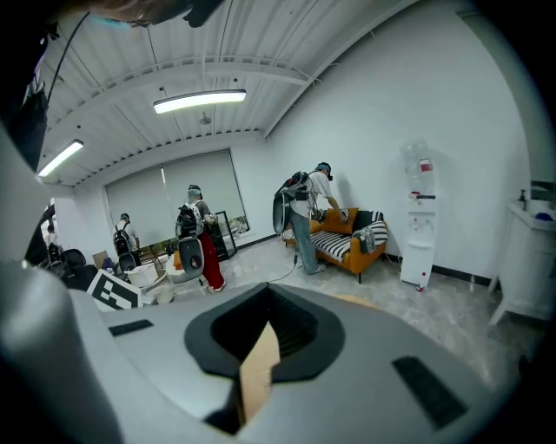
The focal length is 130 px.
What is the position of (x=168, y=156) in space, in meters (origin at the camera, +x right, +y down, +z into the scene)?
(-2.291, -1.468, 2.276)

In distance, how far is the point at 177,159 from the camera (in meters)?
2.452

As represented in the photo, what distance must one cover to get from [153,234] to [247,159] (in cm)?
288.7

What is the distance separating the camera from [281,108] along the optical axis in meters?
2.040

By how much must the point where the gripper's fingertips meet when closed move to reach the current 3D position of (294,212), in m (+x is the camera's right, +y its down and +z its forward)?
(0.240, -0.160, 1.286)

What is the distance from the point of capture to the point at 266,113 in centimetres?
224.1

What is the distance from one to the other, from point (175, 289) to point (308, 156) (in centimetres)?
323.6

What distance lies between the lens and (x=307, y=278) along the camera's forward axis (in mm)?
1515

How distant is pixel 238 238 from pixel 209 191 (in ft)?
4.392

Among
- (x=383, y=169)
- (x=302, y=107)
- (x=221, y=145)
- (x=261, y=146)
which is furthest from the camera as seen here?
(x=261, y=146)

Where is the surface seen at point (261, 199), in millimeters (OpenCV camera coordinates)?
(-258, -600, 3260)

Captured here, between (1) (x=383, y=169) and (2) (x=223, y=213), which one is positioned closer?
(1) (x=383, y=169)

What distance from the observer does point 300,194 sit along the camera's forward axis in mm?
1315

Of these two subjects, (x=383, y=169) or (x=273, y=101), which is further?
(x=273, y=101)

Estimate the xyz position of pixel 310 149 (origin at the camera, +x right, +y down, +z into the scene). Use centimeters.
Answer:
(63.9, -122.7, 198.7)

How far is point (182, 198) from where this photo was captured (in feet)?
8.748

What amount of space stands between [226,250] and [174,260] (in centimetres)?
110.8

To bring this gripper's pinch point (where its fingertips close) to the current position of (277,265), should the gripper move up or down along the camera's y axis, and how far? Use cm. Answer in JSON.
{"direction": "down", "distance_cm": 62.4}

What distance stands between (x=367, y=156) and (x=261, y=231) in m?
2.724

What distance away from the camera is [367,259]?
3.745 ft

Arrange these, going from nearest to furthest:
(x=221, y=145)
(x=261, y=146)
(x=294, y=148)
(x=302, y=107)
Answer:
(x=302, y=107)
(x=294, y=148)
(x=221, y=145)
(x=261, y=146)

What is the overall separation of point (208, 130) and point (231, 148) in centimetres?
67.9

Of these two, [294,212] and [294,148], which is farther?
[294,148]

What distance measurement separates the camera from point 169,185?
251.1 cm

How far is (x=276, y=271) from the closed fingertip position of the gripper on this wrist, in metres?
1.864

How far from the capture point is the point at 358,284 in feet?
3.779

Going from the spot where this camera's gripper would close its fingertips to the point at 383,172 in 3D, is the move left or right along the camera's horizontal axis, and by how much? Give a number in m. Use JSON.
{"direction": "right", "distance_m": 1.214}
